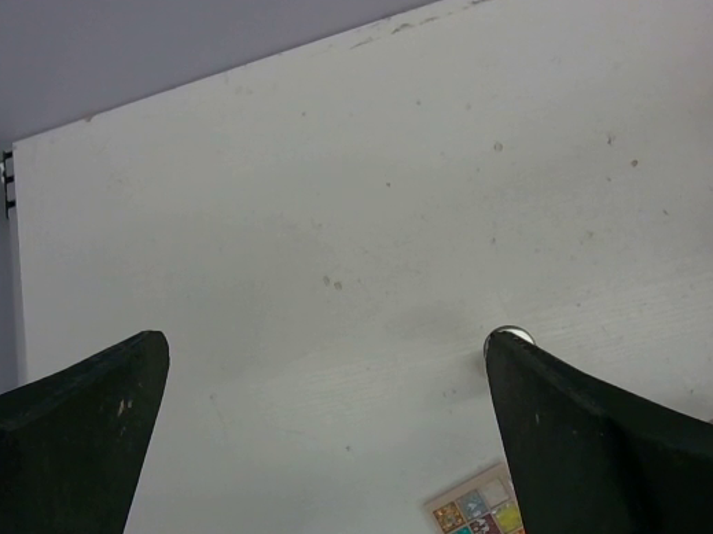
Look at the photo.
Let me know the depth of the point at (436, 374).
0.422 m
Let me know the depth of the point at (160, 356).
0.144 m
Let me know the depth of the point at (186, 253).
0.487 m
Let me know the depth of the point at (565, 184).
0.442 m
